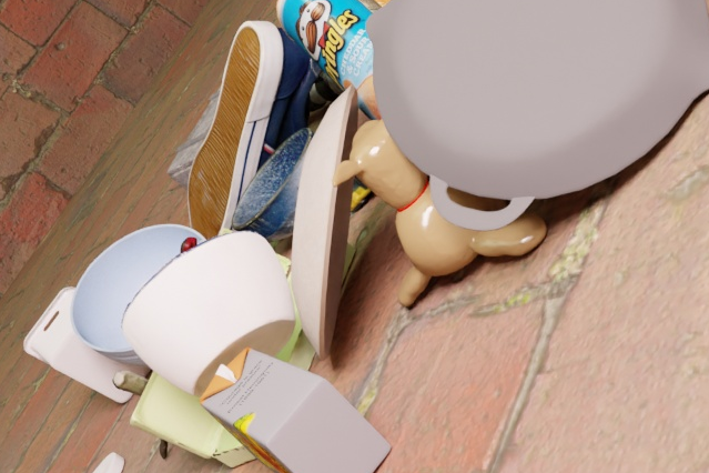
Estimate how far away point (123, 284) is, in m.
0.969
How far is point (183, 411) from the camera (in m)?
0.746
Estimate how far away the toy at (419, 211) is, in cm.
63.0
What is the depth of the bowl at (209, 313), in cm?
69.4
